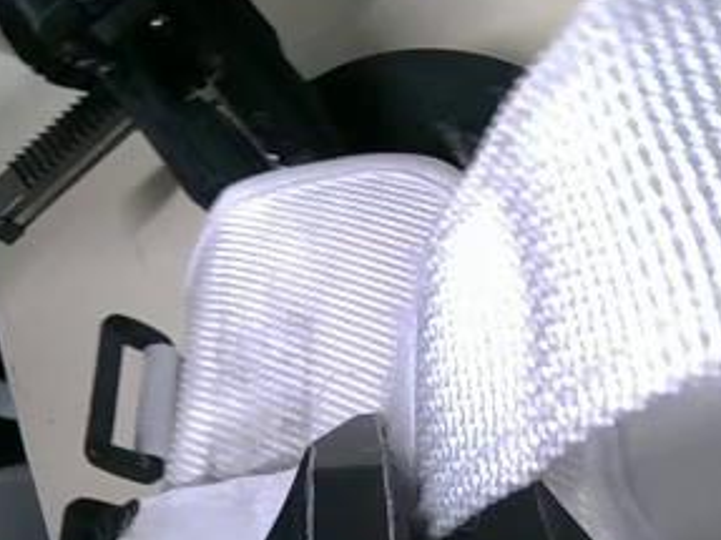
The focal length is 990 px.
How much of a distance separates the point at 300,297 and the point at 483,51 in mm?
88

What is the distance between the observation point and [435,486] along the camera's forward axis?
0.239 feet

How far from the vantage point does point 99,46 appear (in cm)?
19.9

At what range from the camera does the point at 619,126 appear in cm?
6.4

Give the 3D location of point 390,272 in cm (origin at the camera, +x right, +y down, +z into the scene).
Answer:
(0.4, 0.1, 15.3)

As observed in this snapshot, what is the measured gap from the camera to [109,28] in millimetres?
196

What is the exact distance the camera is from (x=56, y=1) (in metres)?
0.20

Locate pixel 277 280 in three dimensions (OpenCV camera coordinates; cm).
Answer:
(-1.4, 0.2, 16.0)

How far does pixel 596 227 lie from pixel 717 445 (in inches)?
1.87

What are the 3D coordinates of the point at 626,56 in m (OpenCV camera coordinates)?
(0.017, -0.014, 0.066)

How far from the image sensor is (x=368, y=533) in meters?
0.07

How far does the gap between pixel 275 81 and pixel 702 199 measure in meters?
0.15

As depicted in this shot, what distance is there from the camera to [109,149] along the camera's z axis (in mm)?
231

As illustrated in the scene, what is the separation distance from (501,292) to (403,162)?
0.303 ft

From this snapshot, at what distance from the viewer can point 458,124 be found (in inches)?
7.92

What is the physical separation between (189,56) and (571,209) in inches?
5.90

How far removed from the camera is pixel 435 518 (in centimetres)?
7.2

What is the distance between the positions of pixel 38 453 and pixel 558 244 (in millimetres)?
227
